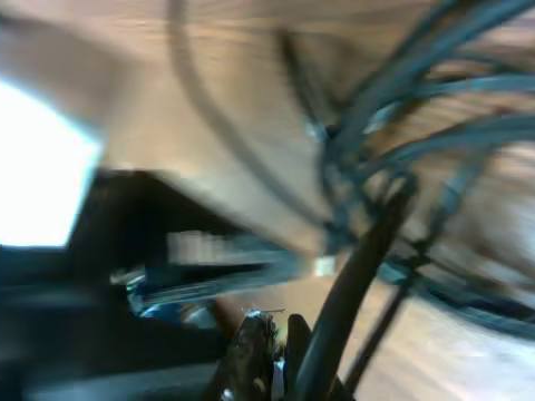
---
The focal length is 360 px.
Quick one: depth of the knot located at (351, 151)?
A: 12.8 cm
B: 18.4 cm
B
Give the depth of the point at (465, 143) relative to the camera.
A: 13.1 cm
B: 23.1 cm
A
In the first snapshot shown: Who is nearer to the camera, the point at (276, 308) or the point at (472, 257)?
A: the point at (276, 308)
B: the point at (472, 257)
B
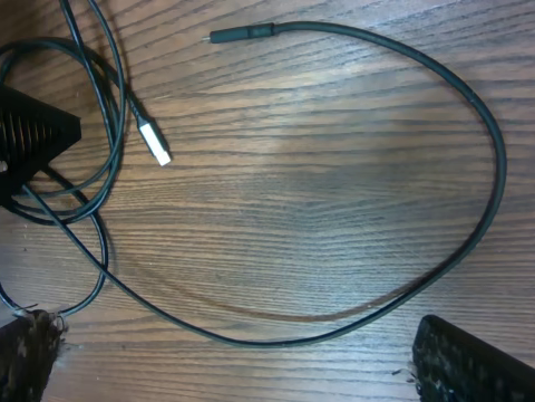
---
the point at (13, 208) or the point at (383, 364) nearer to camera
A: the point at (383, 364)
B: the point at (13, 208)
A
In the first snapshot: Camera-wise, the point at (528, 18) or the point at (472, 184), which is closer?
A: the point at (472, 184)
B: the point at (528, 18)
B
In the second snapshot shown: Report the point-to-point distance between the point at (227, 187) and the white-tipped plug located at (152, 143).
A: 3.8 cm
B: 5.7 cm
B
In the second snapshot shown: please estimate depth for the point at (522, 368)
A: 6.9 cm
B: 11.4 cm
A
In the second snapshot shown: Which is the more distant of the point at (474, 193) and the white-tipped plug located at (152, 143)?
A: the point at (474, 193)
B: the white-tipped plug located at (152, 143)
B
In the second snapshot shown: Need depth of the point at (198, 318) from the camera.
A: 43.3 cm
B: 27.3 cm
B
